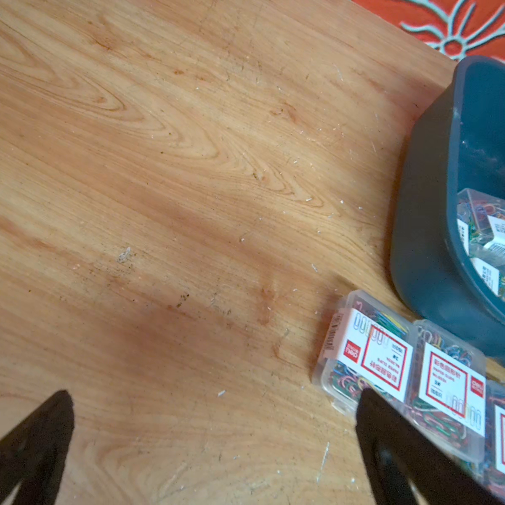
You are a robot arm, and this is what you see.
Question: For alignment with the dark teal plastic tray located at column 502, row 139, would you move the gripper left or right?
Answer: right

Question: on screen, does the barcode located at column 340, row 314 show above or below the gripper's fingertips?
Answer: above

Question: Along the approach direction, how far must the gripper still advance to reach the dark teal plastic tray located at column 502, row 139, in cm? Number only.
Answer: 24.8

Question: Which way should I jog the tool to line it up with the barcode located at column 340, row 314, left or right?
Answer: right

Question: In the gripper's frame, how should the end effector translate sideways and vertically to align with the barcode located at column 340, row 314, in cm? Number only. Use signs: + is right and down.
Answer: 8.6, 4.0

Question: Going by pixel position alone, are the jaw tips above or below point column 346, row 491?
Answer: above

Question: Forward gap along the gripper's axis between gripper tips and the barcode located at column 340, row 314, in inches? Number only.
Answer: 3.6

